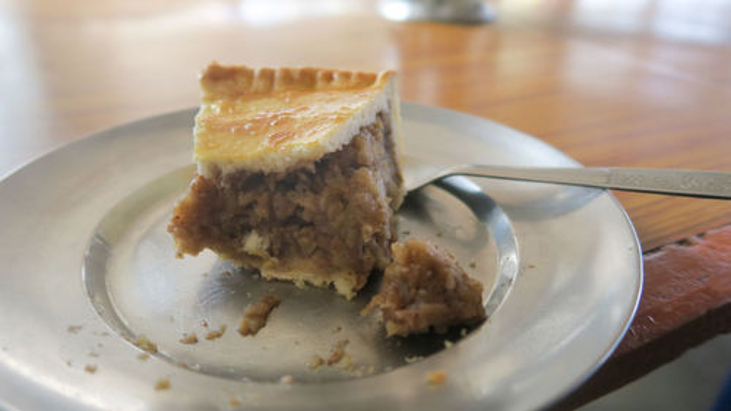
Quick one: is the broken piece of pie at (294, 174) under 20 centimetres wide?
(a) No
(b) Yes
(b)

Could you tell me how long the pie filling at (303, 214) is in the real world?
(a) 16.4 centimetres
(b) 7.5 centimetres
(b)

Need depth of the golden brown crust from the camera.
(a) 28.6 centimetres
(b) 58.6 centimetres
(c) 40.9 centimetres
(a)

